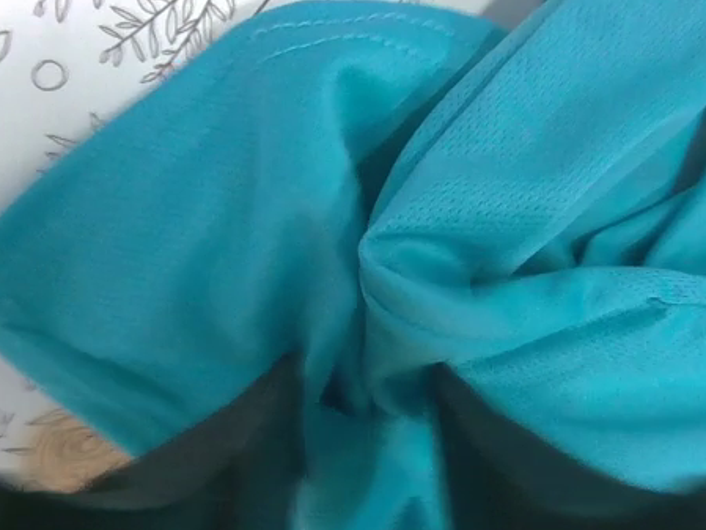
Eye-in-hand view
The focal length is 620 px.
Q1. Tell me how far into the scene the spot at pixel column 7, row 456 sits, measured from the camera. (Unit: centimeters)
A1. 15.2 cm.

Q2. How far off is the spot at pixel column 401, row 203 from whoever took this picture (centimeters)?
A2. That's 12.1 cm.

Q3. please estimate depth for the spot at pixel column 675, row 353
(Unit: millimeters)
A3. Looks like 142 mm.

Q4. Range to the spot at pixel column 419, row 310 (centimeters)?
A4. That's 12.2 cm.

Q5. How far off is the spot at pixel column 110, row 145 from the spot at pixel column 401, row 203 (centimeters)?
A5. ~6.3 cm

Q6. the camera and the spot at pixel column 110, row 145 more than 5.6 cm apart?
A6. Yes

